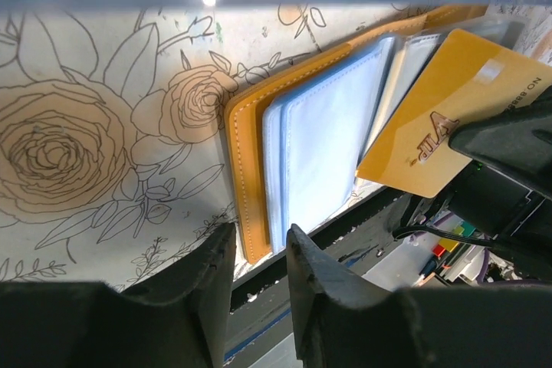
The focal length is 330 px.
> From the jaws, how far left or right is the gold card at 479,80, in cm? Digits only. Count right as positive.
9.9
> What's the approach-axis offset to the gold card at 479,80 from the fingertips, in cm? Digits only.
4.9
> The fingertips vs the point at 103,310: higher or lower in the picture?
higher
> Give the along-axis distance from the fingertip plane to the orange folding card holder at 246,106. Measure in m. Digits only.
0.007
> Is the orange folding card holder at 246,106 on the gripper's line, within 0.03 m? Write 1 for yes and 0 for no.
0
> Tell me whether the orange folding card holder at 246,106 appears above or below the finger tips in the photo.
above
